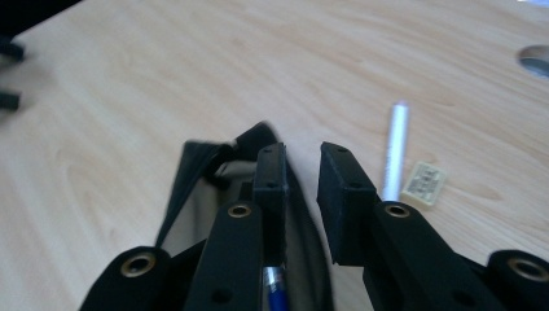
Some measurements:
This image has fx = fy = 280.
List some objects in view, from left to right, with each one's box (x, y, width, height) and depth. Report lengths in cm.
1. white marker: [382, 101, 27, 100]; 23.2 cm
2. beige plastic block: [400, 162, 47, 47]; 20.7 cm

